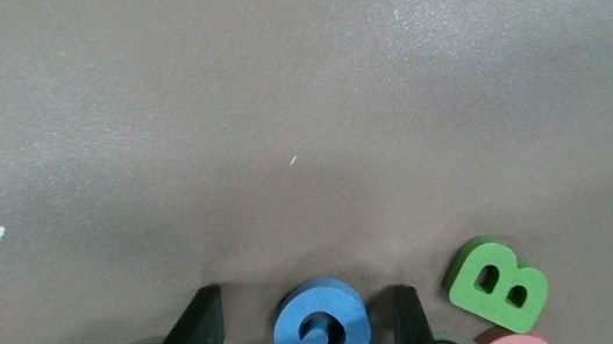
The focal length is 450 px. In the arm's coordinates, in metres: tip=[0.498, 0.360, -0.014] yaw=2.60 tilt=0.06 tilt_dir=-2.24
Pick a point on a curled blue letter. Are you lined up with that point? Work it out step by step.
Curled blue letter: pixel (325, 328)
Spot straight below the gripper: (307, 306)
Error right in the image ≈ 0.007 m
Error up in the image ≈ -0.003 m
Image right, in the arm's axes = (cos(yaw), sin(yaw)) = (cos(2.60), sin(2.60)) = (-0.857, 0.516)
Image up, in the arm's axes = (-sin(yaw), cos(yaw)) = (-0.516, -0.857)
Move = error right × image right + error up × image up = 0.007 × (-0.857, 0.516) + (-0.003) × (-0.516, -0.857) = (-0.004, 0.006) m
New position = tip + move = (0.498, 0.360) + (-0.004, 0.006) = (0.494, 0.366) m
Distance to move = √((-0.004)² + 0.006²) = 0.007 m
Lined up (within 0.02 m)? 0.007 < 0.02, so yes
